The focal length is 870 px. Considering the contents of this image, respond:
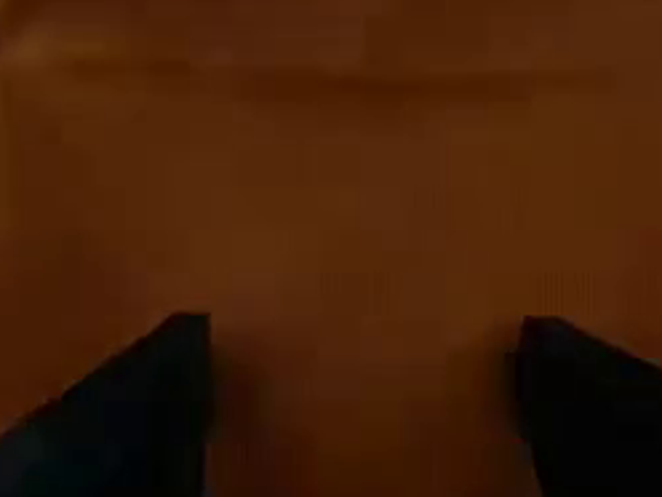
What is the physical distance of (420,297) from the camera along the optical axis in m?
0.122

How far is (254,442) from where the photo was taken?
11.2 cm

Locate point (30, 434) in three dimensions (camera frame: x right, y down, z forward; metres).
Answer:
(-0.025, 0.016, 0.072)

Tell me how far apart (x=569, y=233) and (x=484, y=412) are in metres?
0.030

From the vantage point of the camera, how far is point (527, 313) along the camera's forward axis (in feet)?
0.399

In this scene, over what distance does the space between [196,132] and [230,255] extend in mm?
22

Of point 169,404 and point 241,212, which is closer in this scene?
point 169,404

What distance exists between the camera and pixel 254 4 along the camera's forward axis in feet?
0.471

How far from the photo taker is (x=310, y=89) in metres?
0.137

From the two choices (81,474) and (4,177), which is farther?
(4,177)

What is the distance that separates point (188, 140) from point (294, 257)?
0.026 m

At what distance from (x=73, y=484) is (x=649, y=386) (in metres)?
0.055

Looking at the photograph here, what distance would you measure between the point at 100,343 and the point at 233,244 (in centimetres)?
2.3

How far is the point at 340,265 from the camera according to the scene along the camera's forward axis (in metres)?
0.124

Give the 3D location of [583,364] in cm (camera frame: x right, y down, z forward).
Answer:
(2.6, 1.2, 9.3)

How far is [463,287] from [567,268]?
0.015 metres

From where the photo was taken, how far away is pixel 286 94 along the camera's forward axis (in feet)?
0.448

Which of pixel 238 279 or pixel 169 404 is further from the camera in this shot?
pixel 238 279

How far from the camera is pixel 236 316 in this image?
119 mm

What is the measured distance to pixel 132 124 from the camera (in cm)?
13.2

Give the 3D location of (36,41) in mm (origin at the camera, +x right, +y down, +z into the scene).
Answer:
(-48, -34, 138)
